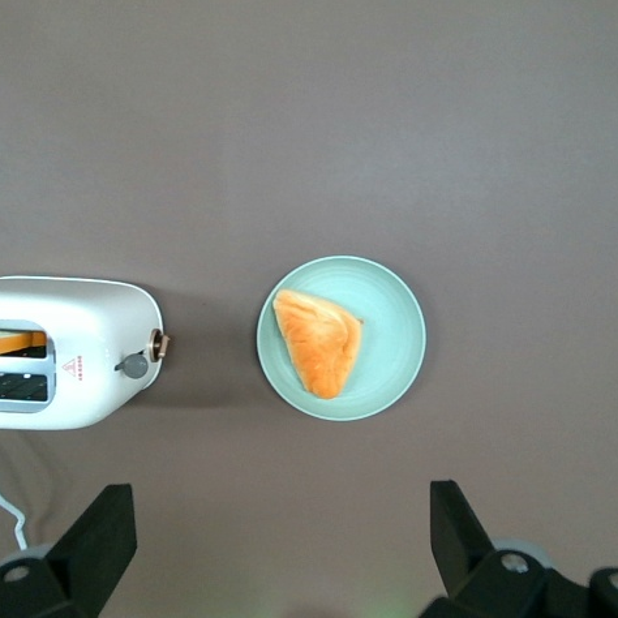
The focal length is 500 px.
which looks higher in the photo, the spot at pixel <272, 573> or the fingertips In the photo, the fingertips appear higher than the spot at pixel <272, 573>.
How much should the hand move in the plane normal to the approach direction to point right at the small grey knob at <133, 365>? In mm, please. You'd move 171 mm to the left and 47 mm down.
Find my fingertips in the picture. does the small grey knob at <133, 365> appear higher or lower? In the picture, the small grey knob at <133, 365> appears higher than the fingertips.
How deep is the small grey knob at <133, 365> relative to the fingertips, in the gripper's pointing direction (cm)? I'd say 32.7 cm.
